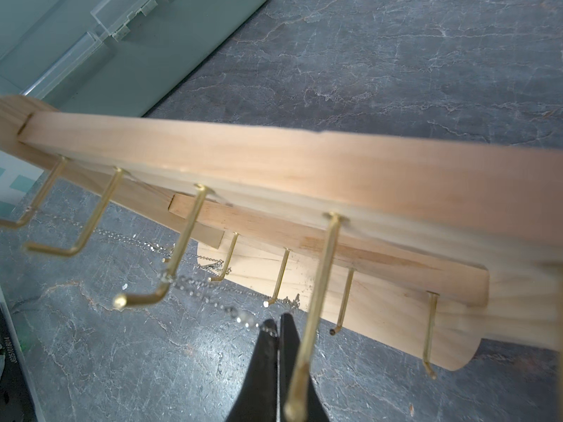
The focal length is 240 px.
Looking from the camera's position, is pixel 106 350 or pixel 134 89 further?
pixel 134 89

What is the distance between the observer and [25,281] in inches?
13.86

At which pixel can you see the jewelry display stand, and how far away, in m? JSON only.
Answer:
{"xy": [309, 164], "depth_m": 0.055}

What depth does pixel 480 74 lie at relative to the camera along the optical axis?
0.777 ft

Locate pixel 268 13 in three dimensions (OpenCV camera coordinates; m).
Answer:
(-0.021, -0.296, 0.370)

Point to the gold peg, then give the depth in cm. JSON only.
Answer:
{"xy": [183, 241], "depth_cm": 8.0}

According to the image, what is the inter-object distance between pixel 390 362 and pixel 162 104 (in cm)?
43.8

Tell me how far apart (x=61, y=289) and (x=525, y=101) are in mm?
571

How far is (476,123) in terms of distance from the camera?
0.22 m

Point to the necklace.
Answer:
(200,286)

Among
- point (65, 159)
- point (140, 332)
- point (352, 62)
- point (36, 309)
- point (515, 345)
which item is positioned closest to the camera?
point (65, 159)

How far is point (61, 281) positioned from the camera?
1.074 feet

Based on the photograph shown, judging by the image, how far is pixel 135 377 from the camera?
0.25 metres

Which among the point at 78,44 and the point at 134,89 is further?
the point at 134,89

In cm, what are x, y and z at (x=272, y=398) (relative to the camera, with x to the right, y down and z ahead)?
(-0.2, 4.7, 6.5)

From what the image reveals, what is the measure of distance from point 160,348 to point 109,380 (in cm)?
6.9

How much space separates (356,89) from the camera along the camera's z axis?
0.28m

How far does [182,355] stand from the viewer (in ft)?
0.79

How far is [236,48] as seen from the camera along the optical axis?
0.37 m

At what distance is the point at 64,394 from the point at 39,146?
12.19 inches
